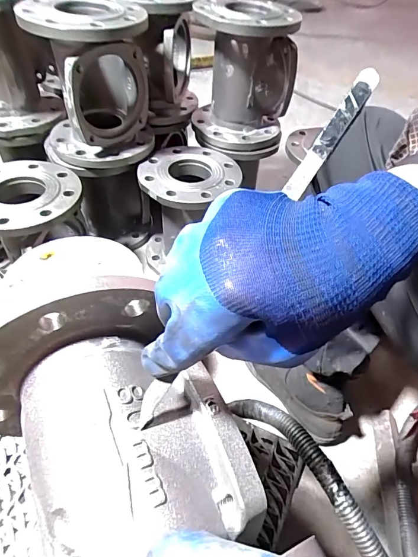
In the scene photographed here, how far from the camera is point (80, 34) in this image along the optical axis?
1.665ft

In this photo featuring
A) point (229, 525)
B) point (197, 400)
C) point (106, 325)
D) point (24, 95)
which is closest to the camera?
point (229, 525)

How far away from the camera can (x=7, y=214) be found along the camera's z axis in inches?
23.17

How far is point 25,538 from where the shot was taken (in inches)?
12.80

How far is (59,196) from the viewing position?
62.9 centimetres

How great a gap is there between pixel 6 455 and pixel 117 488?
0.732ft

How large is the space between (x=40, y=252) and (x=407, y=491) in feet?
1.922

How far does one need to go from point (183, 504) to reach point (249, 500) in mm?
41

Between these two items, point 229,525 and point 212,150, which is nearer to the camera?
point 229,525

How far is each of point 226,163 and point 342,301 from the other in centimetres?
63.3

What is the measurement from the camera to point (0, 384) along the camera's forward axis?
0.934ft

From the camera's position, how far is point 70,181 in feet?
2.185

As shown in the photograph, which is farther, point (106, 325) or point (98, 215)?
point (98, 215)

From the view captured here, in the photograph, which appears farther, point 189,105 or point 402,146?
point 189,105

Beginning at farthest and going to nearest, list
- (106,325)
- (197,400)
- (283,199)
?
(106,325), (197,400), (283,199)

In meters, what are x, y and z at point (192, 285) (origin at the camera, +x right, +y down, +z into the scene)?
(-0.008, 0.003, 0.182)

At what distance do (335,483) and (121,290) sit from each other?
25.9cm

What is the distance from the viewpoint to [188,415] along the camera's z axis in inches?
10.11

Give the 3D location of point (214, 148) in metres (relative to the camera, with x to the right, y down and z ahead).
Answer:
(0.012, -0.274, 0.787)

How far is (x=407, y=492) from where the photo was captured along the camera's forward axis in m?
0.483

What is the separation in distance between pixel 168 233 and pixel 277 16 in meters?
0.437

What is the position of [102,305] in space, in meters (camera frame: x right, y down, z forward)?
(-0.078, 0.020, 0.278)

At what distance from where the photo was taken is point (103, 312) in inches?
11.18
